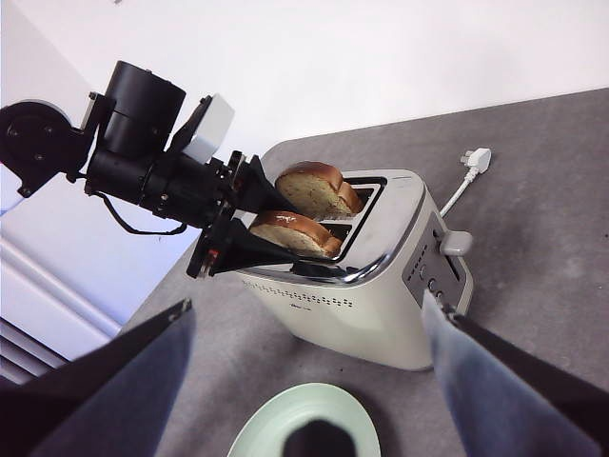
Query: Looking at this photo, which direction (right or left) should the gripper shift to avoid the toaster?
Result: left
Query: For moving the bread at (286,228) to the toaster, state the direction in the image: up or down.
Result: down
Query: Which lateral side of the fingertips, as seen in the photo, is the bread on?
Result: left
